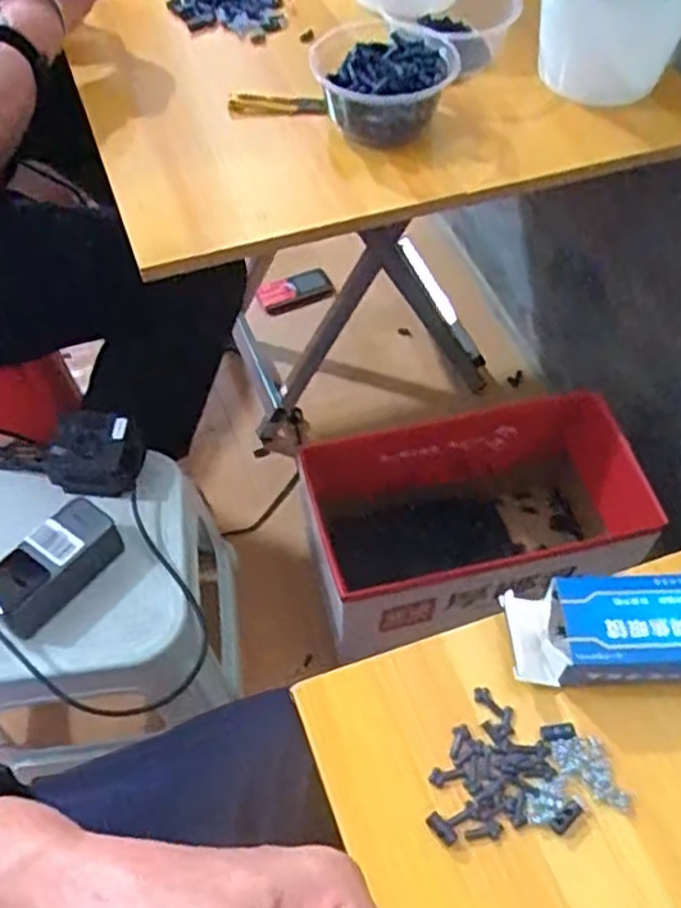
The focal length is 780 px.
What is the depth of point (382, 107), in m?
0.71
